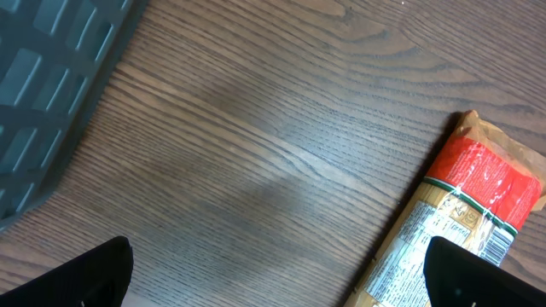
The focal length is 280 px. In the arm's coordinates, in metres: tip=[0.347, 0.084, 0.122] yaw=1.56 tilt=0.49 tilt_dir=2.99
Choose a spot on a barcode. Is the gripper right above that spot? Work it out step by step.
Barcode: pixel (493, 251)
Spot straight below the gripper: (260, 199)
Error right in the image: about 0.174 m
Error up in the image: about -0.036 m
Image right, in the arm's axes = (cos(yaw), sin(yaw)) = (cos(1.56), sin(1.56)) = (0.011, 1.000)
Image up, in the arm's axes = (-sin(yaw), cos(yaw)) = (-1.000, 0.011)
Move = error right * image right + error up * image up = 0.174 * (0.011, 1.000) + (-0.036) * (-1.000, 0.011) = (0.038, 0.174) m
Goal = tip + move = (0.347, 0.084) + (0.038, 0.174) = (0.385, 0.258) m
Length of the move = sqrt(0.038^2 + 0.174^2) = 0.178 m
Lined up (within 0.02 m)? 0.178 >= 0.02, so no
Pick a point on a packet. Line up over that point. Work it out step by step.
Packet: pixel (480, 191)
Spot straight below the gripper: (260, 199)
Error right in the image: about 0.163 m
Error up in the image: about 0.010 m
Image right, in the arm's axes = (cos(yaw), sin(yaw)) = (cos(1.56), sin(1.56)) = (0.011, 1.000)
Image up, in the arm's axes = (-sin(yaw), cos(yaw)) = (-1.000, 0.011)
Move = error right * image right + error up * image up = 0.163 * (0.011, 1.000) + 0.010 * (-1.000, 0.011) = (-0.008, 0.163) m
Goal = tip + move = (0.347, 0.084) + (-0.008, 0.163) = (0.339, 0.247) m
Length of the move = sqrt((-0.008)^2 + 0.163^2) = 0.163 m
Lined up before the move (within 0.02 m)? 0.163 >= 0.02, so no
